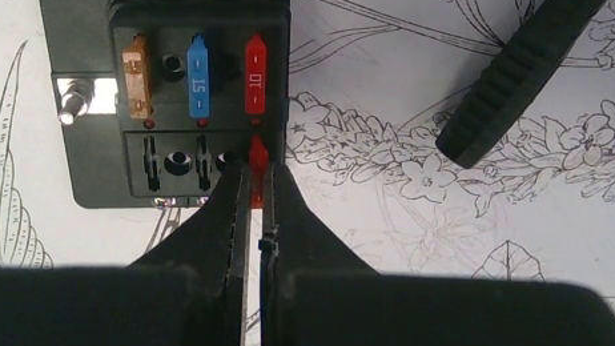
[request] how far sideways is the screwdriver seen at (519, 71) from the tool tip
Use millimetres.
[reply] right by 80 mm
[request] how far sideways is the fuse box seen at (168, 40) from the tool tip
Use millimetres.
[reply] left by 19 mm
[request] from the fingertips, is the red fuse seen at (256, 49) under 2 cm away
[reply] no
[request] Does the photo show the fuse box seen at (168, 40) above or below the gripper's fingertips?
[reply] above
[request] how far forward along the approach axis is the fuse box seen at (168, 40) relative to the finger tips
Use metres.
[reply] 0.02 m
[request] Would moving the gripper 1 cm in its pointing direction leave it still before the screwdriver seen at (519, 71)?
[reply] yes
